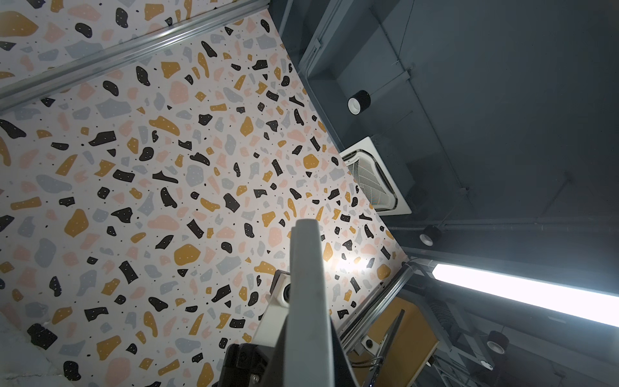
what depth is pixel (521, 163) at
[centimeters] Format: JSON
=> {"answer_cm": 201.5}
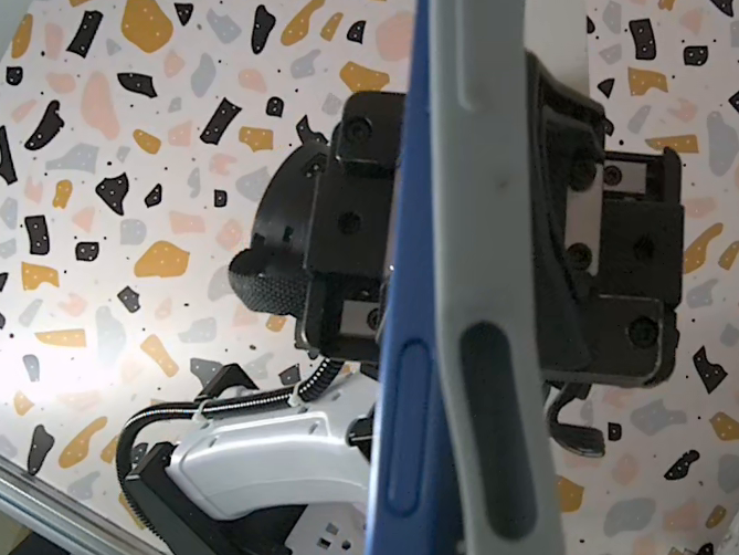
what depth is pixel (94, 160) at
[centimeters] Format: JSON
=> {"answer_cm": 93.0}
